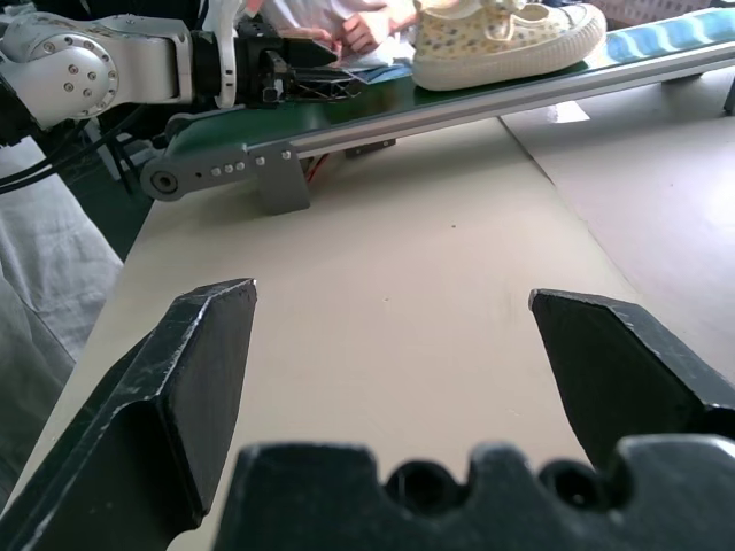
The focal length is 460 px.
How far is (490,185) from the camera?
39.8cm

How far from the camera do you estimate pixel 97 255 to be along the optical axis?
2.524 feet

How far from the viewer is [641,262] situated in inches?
11.88

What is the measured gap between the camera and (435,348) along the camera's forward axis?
0.264m

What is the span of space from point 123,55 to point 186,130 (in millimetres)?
104

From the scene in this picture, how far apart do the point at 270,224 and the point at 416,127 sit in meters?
0.151

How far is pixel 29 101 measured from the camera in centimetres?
30.0

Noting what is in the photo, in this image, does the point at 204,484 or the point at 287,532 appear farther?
the point at 204,484

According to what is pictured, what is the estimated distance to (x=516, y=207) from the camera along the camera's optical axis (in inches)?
14.45

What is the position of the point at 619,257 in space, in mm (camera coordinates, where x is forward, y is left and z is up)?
(309, -175, 9)

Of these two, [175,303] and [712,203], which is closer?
[175,303]

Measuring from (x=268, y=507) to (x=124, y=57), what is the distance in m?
0.370

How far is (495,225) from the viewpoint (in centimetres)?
35.2

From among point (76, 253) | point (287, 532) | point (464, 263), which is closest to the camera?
point (287, 532)

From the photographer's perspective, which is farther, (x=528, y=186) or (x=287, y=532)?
(x=528, y=186)

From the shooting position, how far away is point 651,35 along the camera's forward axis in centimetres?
38.7

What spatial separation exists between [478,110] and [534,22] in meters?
0.079

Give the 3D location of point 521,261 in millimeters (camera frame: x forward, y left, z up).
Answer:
(315, -110, 7)

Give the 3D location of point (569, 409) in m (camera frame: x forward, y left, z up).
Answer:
(0.089, -0.040, -0.027)

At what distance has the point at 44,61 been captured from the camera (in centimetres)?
29.6

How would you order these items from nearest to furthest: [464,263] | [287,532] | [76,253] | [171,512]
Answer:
[287,532] < [171,512] < [464,263] < [76,253]

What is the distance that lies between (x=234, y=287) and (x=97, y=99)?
311 millimetres
